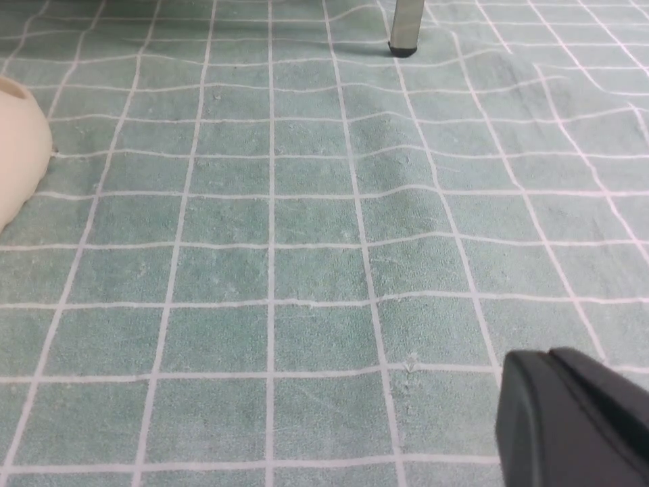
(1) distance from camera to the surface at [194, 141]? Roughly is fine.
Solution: Around 38 centimetres.
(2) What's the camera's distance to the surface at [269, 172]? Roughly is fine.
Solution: That's 36 centimetres.
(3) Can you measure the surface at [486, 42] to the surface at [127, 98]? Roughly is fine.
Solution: It's about 28 centimetres.
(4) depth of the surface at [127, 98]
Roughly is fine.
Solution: Around 41 centimetres.
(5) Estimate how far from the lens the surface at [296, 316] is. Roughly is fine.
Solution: Somewhere near 28 centimetres.
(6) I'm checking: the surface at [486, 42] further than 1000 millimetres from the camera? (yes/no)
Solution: no
